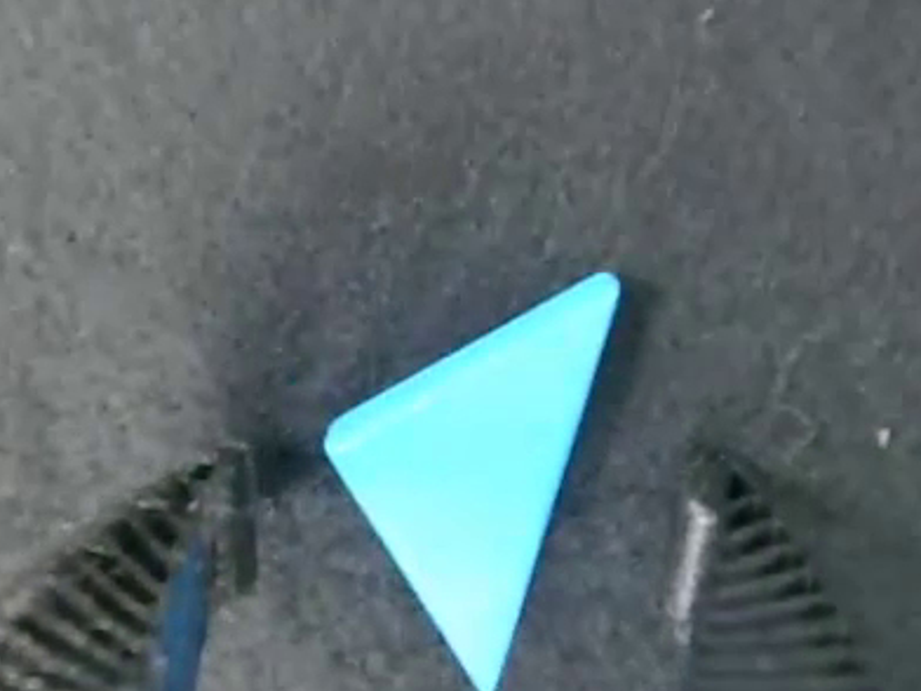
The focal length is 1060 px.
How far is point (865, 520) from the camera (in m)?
0.114
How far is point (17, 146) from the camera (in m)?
0.112
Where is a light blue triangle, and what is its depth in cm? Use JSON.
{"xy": [485, 461], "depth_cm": 11.1}
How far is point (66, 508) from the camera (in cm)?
12.4
